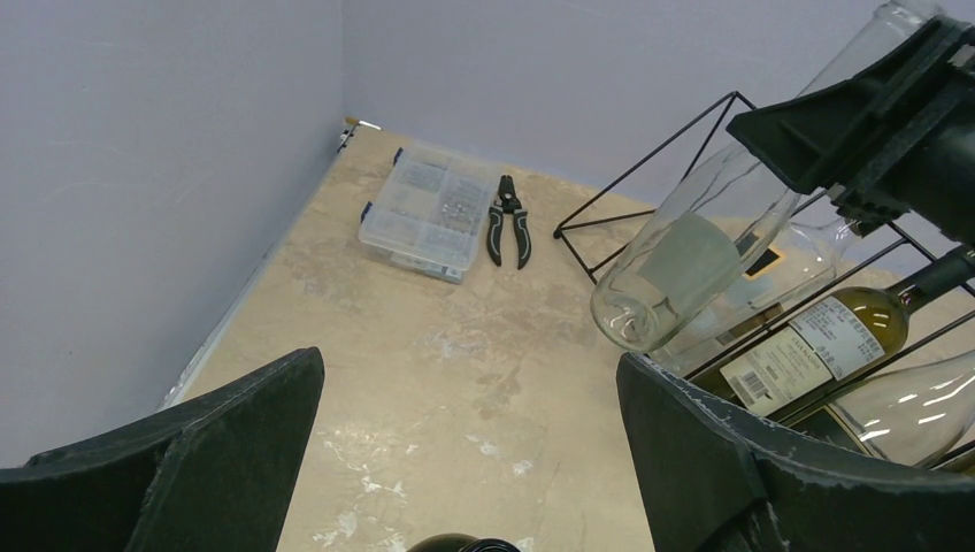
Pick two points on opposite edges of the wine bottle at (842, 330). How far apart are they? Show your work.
Physical size ~ 7.1 cm
Endpoints: (823, 299), (866, 370)
Apparent size = sqrt((866 - 823)**2 + (370 - 299)**2) = 83 px
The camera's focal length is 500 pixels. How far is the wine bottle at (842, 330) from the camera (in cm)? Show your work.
Distance = focal length * physical size / apparent size = 500 * 7.1 / 83 = 42.8 cm
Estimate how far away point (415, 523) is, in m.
0.428
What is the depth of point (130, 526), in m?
0.069
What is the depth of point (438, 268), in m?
0.585
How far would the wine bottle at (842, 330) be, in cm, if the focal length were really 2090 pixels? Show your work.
Distance = focal length * physical size / apparent size = 2090 * 7.1 / 83 = 178.8 cm
